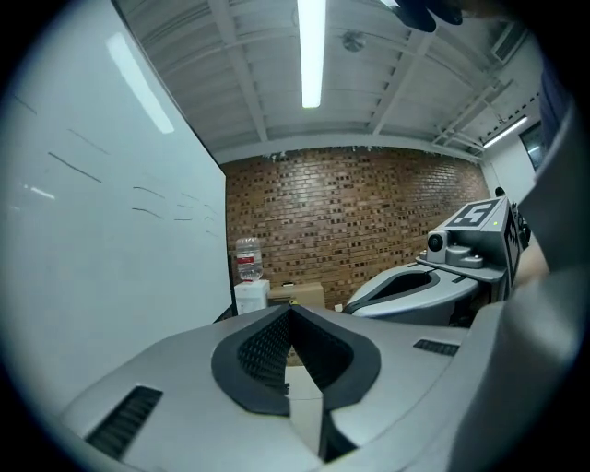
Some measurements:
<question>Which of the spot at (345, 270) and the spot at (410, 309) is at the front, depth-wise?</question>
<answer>spot at (410, 309)</answer>
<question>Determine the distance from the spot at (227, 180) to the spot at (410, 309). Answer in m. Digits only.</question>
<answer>2.03</answer>
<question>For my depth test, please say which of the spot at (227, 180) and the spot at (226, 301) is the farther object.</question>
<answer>spot at (227, 180)</answer>
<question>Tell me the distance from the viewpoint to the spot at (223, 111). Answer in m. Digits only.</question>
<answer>1.32</answer>
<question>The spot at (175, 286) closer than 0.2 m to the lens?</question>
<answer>no</answer>
